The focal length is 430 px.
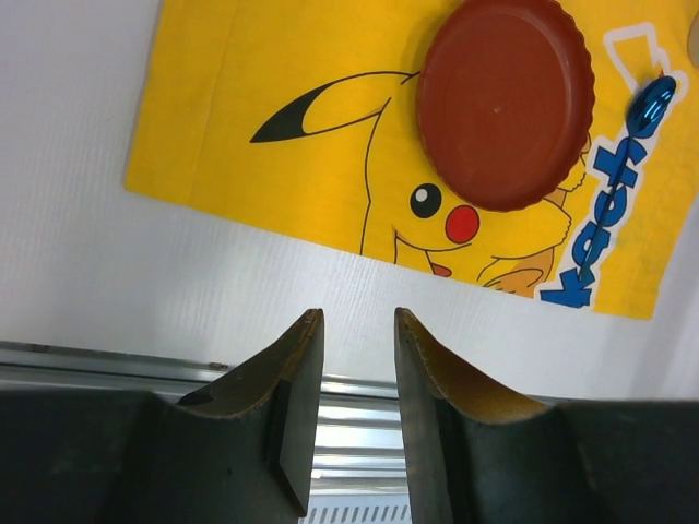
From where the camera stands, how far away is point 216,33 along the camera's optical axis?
279 mm

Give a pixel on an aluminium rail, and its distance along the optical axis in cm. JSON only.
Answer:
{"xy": [110, 366], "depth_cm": 30.8}

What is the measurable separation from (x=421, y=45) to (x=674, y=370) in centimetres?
51.7

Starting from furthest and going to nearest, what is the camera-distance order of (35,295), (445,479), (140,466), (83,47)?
(35,295)
(83,47)
(445,479)
(140,466)

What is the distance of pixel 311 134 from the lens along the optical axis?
316 mm

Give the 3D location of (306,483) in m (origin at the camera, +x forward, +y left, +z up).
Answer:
(0.099, 0.011, -0.051)

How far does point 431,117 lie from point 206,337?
0.811 feet

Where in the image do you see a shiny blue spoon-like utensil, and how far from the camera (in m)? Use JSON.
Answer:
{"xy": [654, 100], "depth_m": 0.400}

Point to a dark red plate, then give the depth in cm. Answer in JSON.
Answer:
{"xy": [505, 100], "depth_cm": 36.2}

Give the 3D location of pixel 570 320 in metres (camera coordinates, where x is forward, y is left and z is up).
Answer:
(0.454, -0.231, -0.062)

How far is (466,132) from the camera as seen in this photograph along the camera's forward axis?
0.356m

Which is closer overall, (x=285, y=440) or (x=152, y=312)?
(x=285, y=440)

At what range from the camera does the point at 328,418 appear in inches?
14.93

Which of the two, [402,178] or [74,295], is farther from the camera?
[402,178]

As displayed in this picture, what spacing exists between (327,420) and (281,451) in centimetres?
33.2

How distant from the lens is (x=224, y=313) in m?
0.327

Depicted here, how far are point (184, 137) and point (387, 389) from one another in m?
0.272

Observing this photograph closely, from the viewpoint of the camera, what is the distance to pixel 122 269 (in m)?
0.295

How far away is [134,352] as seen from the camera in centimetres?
31.1

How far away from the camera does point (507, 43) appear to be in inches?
13.75
